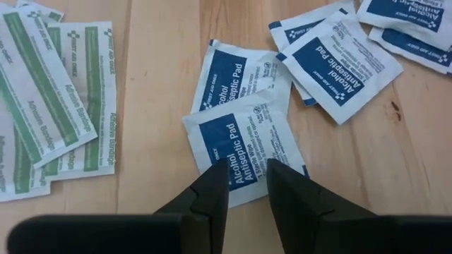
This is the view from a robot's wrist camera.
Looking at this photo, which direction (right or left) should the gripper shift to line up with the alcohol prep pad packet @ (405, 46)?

right

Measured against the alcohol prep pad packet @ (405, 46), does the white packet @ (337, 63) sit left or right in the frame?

left

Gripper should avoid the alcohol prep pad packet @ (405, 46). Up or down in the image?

down

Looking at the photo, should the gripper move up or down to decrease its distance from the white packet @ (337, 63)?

up

